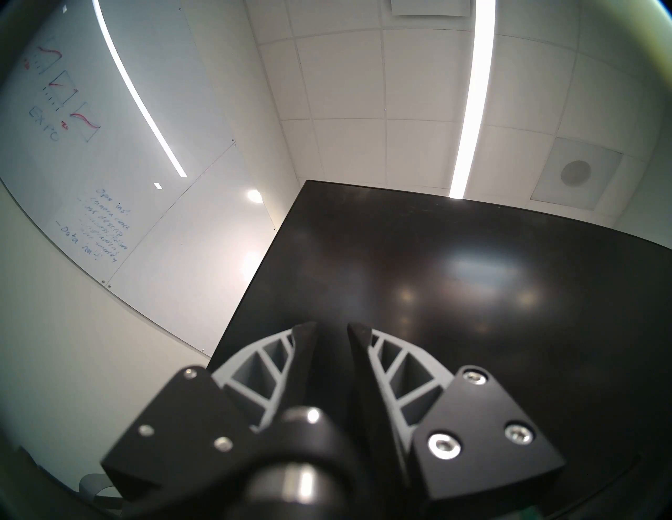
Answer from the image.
From this vantage point, how far off is the spot at pixel <413, 15>? Round it. Reply in plain English.
Maybe 1.2 m.
From this vantage point, how far off is the spot at pixel <344, 167>? Round it. Reply in plain English.
Maybe 2.3 m.
From this vantage point, how far off is the spot at pixel <227, 92>? Round it. Reply in plain English.
Maybe 1.5 m.
From this vantage point, how far off is the spot at pixel <230, 82>? Round it. Reply in plain English.
Maybe 1.5 m.
From this vantage point, how far off is the spot at pixel <149, 92>? Round it. Reply in plain English.
Maybe 1.0 m.
From this vantage point, how far off is the spot at pixel <320, 159>? Round it. Reply in plain English.
Maybe 2.3 m.
How far does the spot at pixel <367, 198> lie from the point of view of this shot? Round it. Reply in plain English.
It's 0.3 m away.
